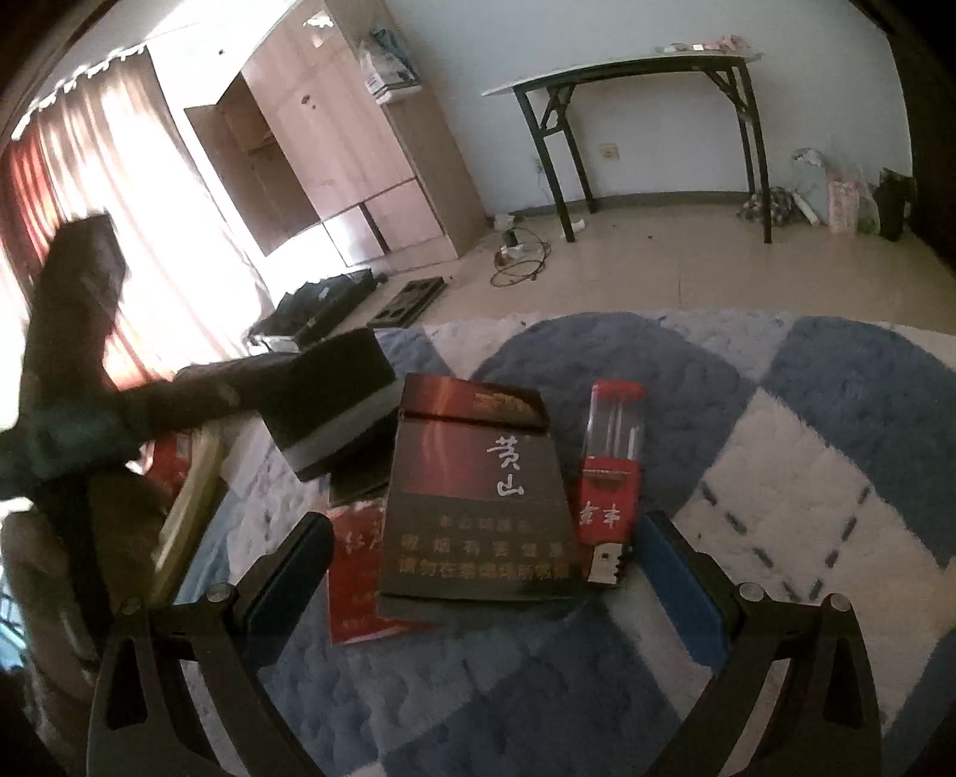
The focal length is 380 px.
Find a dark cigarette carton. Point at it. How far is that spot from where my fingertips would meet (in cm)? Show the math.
Where the fingertips would meet: pixel (486, 521), depth ≈ 12.9 cm
Dark cigarette carton: pixel (478, 496), depth ≈ 13.0 cm
Forward = object depth - fingertip depth = 13.0 - 12.9 = 0.1 cm
Right of the fingertips ≈ -0.3 cm
Down from the fingertips ≈ -0.9 cm
Distance = sqrt(forward^2 + right^2 + down^2) = sqrt(0.1^2 + (-0.3)^2 + (-0.9)^2) = 1.0 cm
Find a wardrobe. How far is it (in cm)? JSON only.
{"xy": [335, 149], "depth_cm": 151.8}
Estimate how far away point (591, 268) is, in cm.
135.3
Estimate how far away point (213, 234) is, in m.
1.76
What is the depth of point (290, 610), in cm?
7.9
